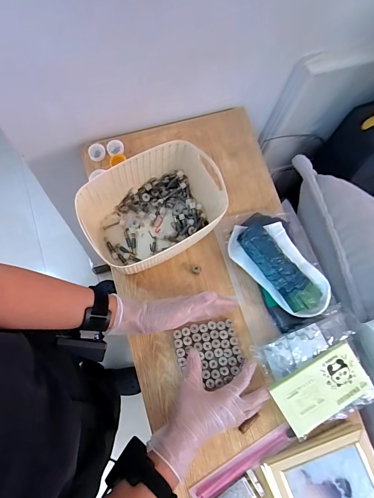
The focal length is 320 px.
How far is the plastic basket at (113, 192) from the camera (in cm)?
51.2
